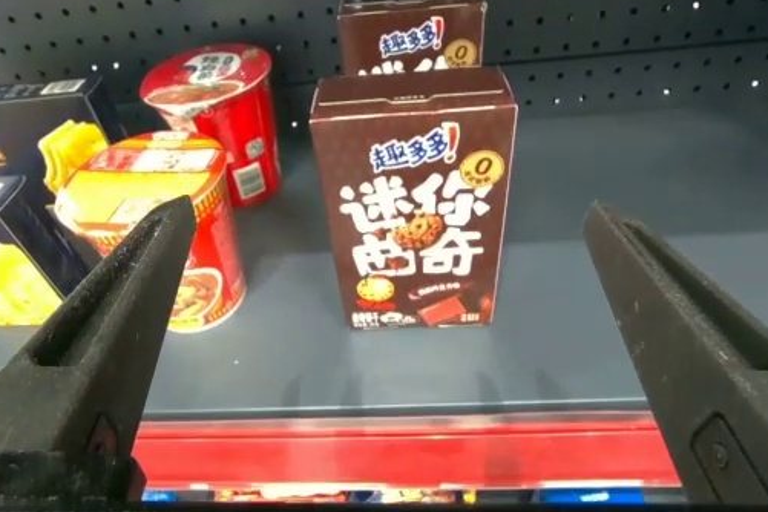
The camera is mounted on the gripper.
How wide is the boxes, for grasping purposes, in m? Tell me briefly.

The breadth of the boxes is about 0.088 m.

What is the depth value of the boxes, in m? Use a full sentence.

The picture puts the boxes at a depth of 0.248 m.

